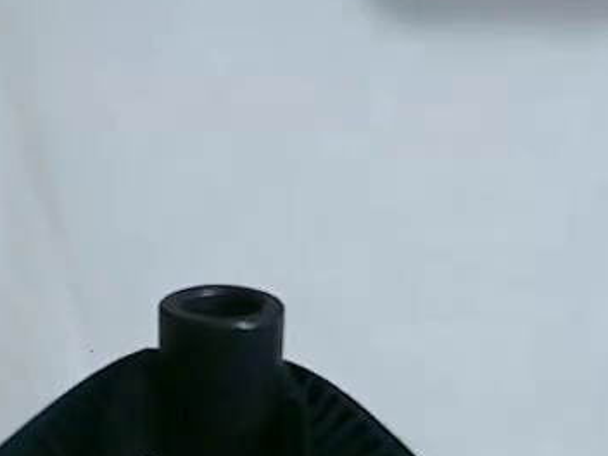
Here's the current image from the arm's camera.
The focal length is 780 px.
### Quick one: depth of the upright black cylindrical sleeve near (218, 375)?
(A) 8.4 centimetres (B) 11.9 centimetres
(B)

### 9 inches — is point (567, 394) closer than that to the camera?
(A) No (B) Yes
(A)

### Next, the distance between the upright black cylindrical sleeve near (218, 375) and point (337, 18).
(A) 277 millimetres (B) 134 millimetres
(A)

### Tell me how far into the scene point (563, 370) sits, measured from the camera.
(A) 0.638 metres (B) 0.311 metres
(B)

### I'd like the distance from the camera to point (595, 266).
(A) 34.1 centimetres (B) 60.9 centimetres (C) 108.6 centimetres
(A)

